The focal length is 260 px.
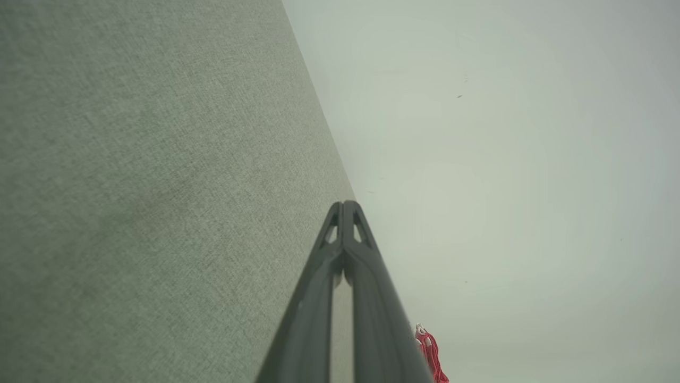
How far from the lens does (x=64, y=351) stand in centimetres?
9.5

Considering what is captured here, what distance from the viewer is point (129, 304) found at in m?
0.122

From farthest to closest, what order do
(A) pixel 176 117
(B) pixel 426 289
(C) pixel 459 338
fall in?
(C) pixel 459 338 → (B) pixel 426 289 → (A) pixel 176 117

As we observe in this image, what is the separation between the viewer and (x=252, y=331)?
0.609ft

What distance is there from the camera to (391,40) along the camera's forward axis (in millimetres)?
505

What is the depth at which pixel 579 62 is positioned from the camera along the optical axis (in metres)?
0.484

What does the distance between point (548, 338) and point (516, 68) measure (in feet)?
3.102

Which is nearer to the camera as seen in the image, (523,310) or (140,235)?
(140,235)

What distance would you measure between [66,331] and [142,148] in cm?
9.4

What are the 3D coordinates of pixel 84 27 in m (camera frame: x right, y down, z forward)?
(-0.131, -0.090, 0.121)

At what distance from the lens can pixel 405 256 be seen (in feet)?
2.533

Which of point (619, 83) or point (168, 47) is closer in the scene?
point (168, 47)

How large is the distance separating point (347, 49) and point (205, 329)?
543 mm

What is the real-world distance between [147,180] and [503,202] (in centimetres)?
74.1

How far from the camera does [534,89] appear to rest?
523mm

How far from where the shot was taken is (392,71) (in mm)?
532

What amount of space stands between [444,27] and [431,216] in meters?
0.435

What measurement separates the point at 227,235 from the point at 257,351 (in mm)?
87

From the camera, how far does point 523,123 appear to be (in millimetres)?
556

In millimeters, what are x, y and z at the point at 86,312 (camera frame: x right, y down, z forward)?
(-110, 47, 106)

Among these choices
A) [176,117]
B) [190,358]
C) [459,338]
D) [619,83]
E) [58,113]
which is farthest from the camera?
[459,338]

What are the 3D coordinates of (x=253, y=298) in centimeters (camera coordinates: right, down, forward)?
(-6.5, 7.2, 19.3)
